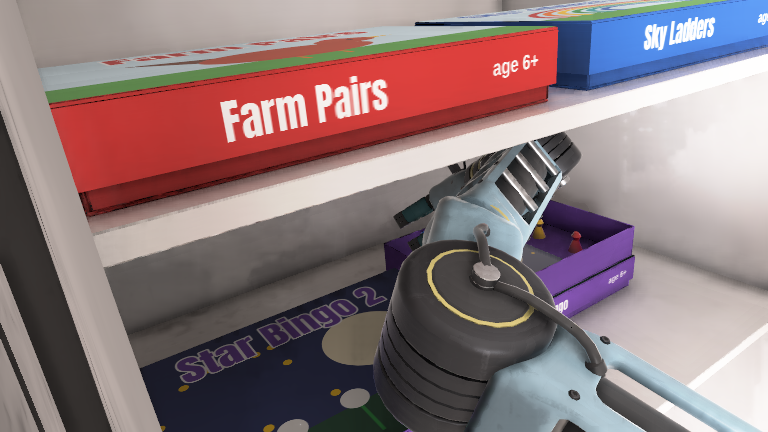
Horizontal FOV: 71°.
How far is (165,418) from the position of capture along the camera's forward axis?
0.42m

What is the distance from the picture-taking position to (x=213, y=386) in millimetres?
455

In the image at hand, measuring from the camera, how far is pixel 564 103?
14.55 inches

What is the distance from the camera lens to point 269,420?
0.41 m

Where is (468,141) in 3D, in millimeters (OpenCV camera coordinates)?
(49, -43, 316)

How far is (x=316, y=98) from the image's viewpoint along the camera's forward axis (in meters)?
0.28

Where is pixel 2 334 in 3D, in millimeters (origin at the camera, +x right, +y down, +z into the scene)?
(-87, 27, 124)

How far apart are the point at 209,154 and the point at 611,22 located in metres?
0.30

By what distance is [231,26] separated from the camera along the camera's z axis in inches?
29.70

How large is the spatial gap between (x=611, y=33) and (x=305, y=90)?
250 mm

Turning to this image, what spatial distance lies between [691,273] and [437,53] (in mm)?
697

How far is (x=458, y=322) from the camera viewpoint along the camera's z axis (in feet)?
0.90

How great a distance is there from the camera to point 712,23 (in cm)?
46.4

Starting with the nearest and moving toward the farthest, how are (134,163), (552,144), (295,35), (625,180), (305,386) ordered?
(134,163), (305,386), (552,144), (295,35), (625,180)

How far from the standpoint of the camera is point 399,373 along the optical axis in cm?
30.2

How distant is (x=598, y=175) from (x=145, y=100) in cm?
85.7

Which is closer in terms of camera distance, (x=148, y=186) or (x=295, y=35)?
(x=148, y=186)

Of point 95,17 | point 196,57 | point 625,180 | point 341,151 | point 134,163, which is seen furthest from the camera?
point 625,180

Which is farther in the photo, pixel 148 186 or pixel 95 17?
pixel 95 17

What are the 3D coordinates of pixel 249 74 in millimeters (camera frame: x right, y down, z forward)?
(-63, -66, 253)

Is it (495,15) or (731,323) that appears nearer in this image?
(495,15)

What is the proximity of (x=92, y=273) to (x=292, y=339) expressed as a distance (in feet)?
1.65

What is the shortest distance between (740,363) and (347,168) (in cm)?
82.5
